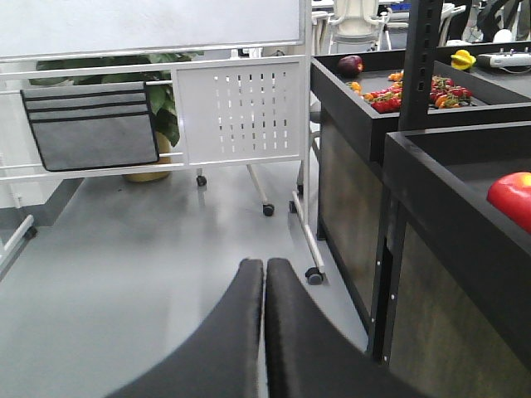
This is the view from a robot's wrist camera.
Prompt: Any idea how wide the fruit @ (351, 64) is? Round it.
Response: 9 centimeters.

